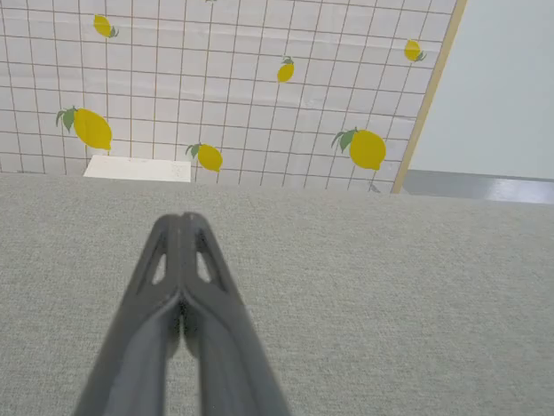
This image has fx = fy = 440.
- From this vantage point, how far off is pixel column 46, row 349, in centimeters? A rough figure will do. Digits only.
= 22
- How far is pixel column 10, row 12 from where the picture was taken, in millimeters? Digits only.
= 707
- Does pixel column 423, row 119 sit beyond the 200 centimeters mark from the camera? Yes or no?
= no
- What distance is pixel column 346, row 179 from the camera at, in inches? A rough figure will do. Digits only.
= 40
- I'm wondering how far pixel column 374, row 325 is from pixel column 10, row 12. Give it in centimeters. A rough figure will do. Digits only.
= 81
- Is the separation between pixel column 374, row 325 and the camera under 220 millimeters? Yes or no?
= no
